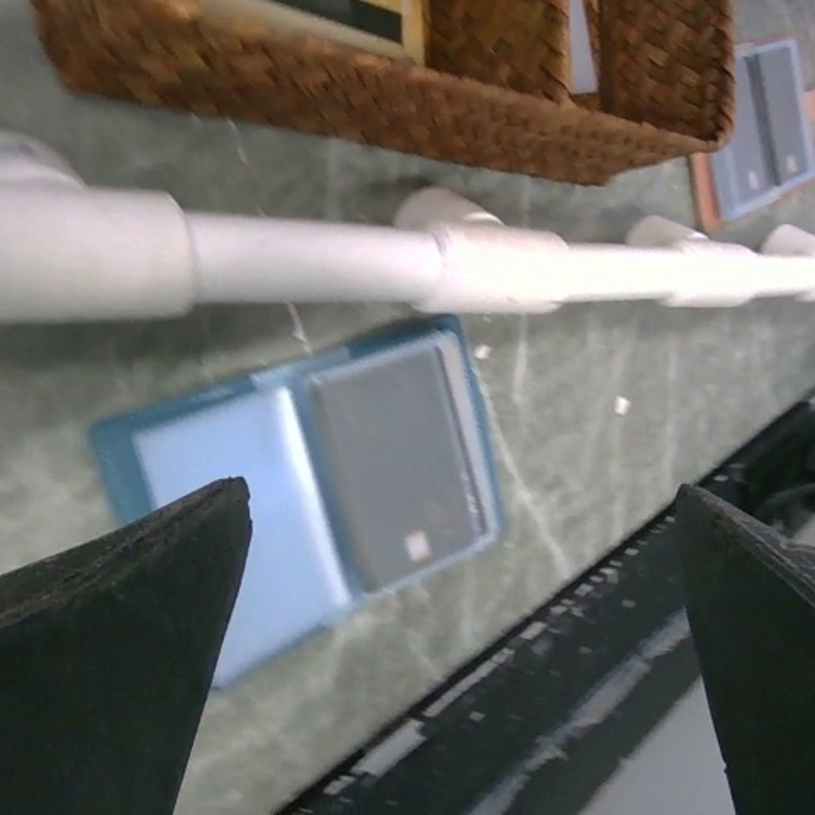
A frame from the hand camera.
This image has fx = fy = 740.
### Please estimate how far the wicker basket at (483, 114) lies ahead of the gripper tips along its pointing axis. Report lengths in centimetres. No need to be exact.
16 centimeters from the fingertips.

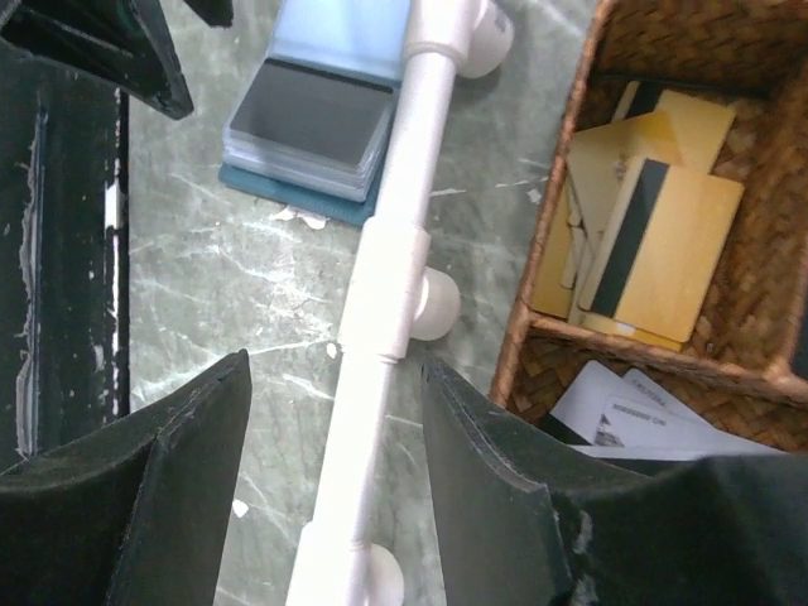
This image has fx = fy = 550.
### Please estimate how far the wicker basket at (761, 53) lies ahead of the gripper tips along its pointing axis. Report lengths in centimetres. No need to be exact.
17 centimeters from the fingertips.

